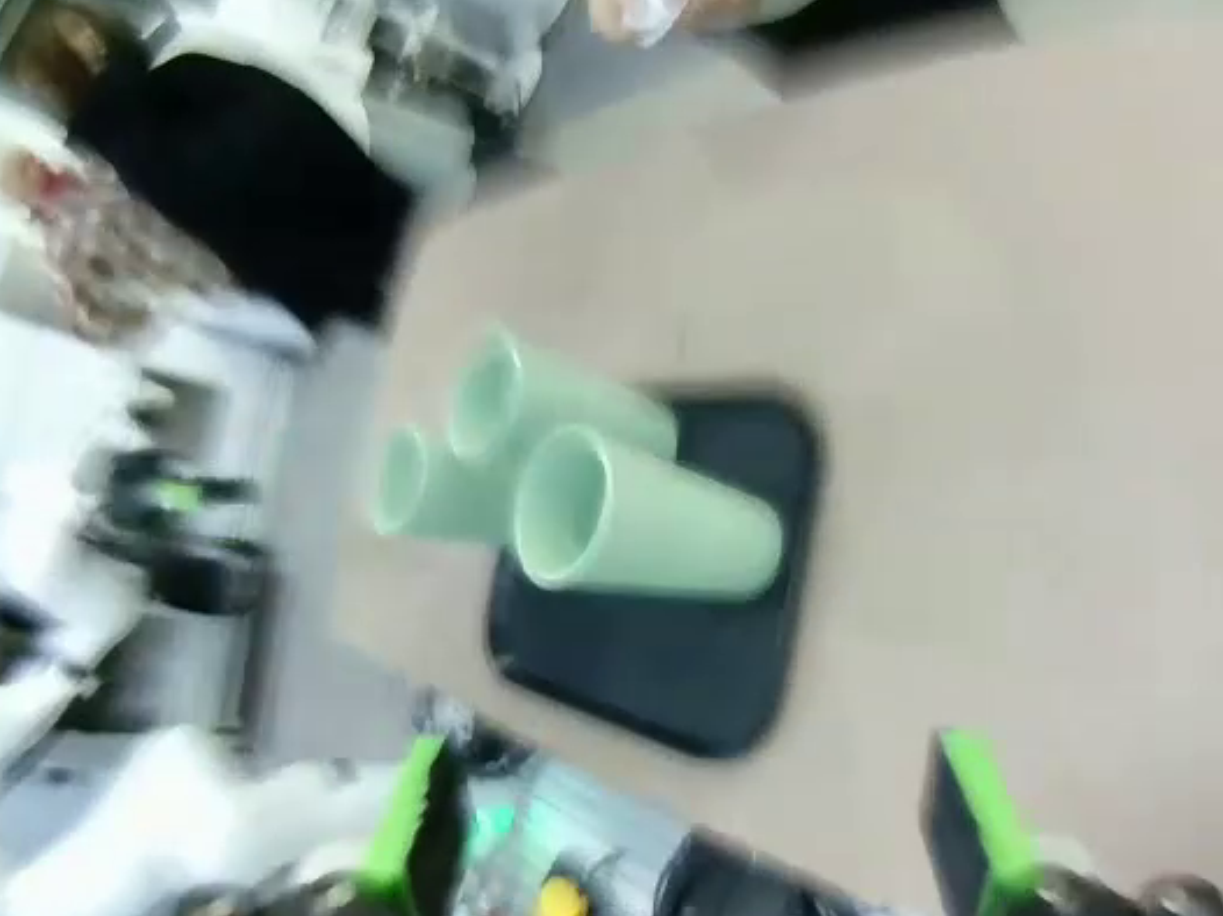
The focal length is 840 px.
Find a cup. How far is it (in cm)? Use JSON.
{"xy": [608, 514], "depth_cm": 43.3}
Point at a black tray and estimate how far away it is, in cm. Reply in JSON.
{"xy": [684, 673], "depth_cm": 59.4}
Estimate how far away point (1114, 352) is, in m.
0.411
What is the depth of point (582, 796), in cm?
87.1
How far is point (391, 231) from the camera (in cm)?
181.8
